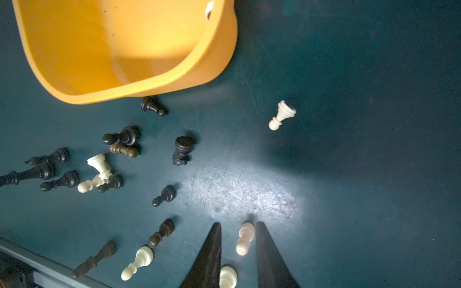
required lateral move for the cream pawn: right
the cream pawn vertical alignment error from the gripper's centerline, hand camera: down 5.7 cm
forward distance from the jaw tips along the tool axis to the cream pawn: 3.7 cm
